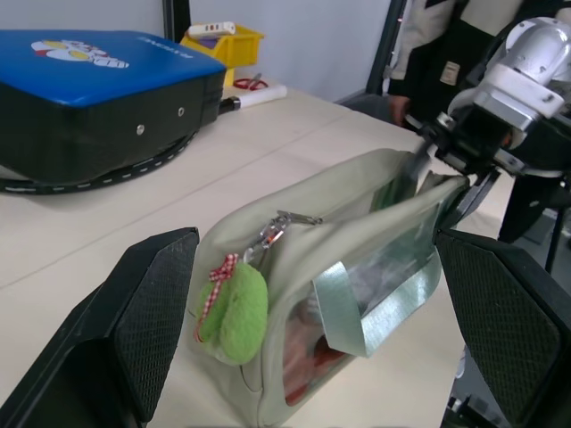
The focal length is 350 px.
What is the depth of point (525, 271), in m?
0.070
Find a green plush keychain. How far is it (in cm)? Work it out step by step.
Position in the image: (233, 303)
Opposite edges: (222, 361), (243, 263)
Apparent span = √((243 - 222)² + (361 - 263)²) = 100 px
Actual span ≈ 5.2 cm
Distance = focal length × actual span / apparent span = 350 × 5.2 / 100 = 18.2 cm
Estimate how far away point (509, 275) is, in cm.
7.0
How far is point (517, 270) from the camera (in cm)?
6.9
